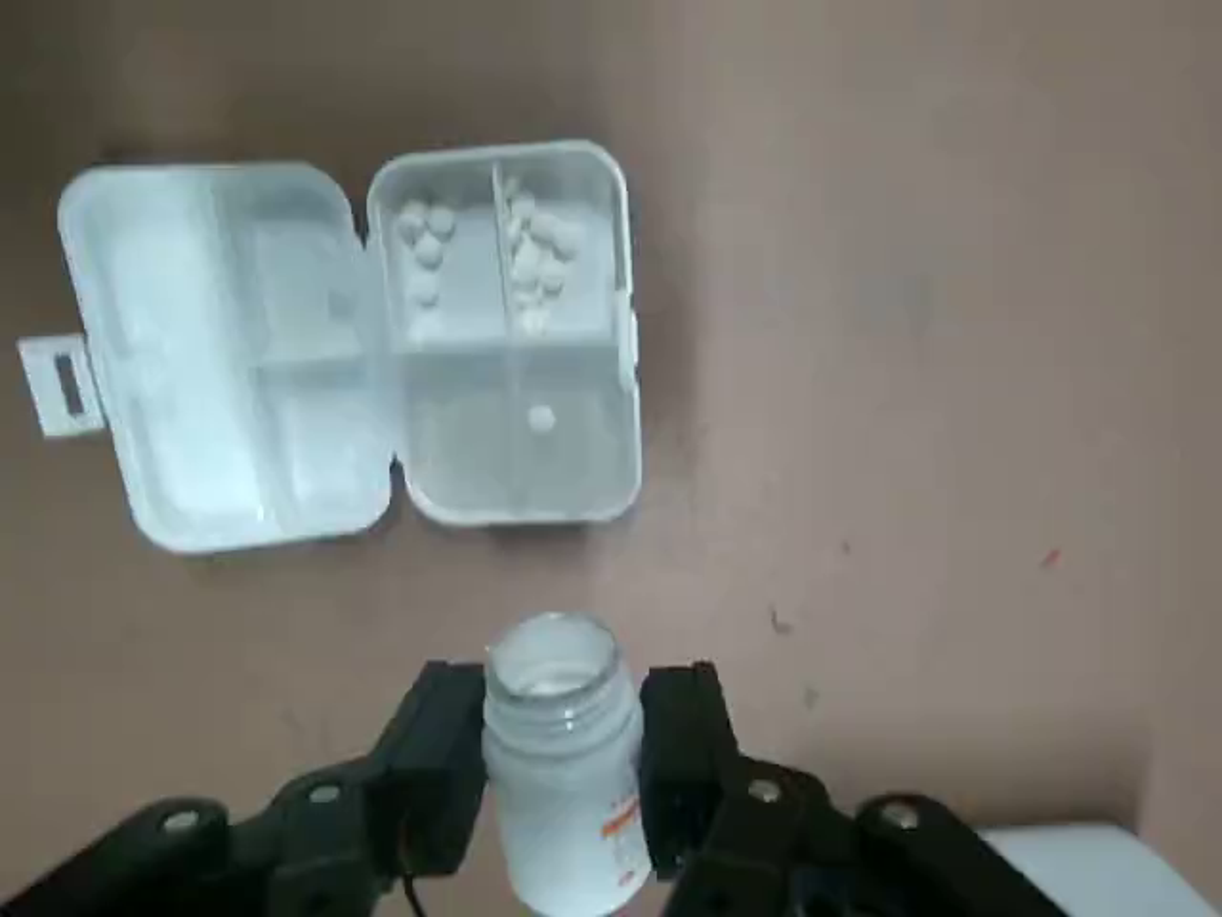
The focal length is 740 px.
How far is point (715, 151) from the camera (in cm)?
22.4
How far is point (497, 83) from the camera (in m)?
0.216
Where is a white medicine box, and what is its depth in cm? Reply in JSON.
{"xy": [270, 358], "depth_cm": 22.1}
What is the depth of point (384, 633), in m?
0.264
